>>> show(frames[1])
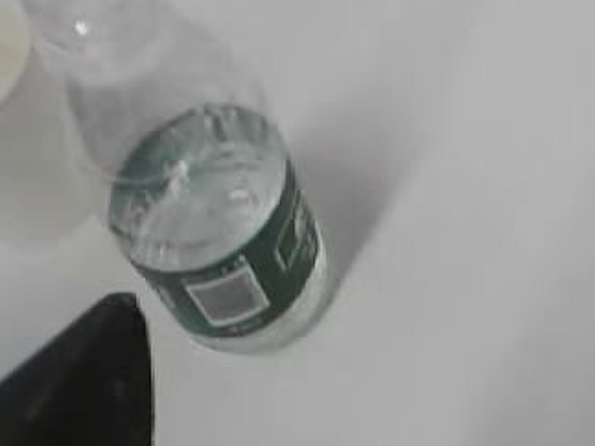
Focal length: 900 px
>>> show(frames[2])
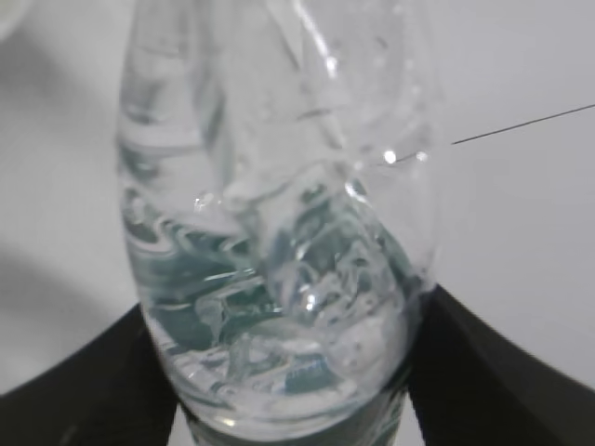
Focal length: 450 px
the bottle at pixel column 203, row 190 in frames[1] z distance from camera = 265 millimetres
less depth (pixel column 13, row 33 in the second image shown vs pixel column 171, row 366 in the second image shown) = pixel column 171, row 366 in the second image shown
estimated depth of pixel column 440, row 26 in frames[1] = 409 millimetres
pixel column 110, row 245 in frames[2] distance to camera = 224 millimetres
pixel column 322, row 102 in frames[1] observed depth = 403 millimetres
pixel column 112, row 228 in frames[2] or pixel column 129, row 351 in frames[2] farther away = pixel column 112, row 228 in frames[2]
